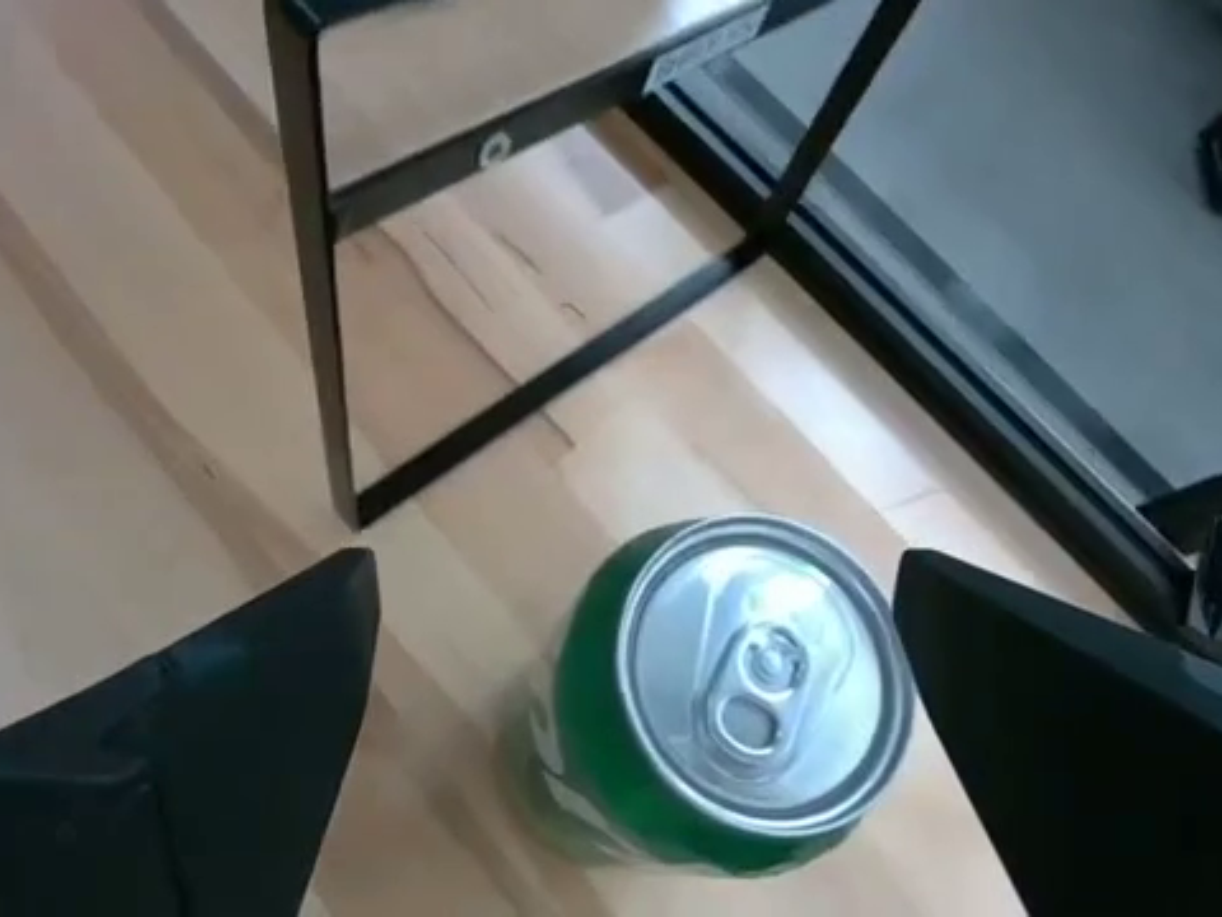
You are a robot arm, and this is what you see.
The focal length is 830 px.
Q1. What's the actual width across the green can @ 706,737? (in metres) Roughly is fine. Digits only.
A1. 0.06

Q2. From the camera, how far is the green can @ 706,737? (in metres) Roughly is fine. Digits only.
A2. 0.13

